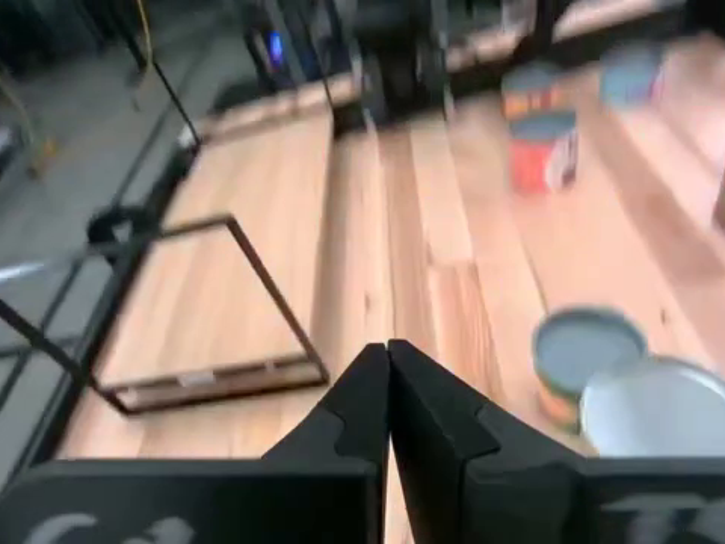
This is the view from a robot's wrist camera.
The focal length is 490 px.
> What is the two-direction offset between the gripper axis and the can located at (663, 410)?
0.139 m right, 0.078 m down
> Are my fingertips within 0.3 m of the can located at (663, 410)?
yes
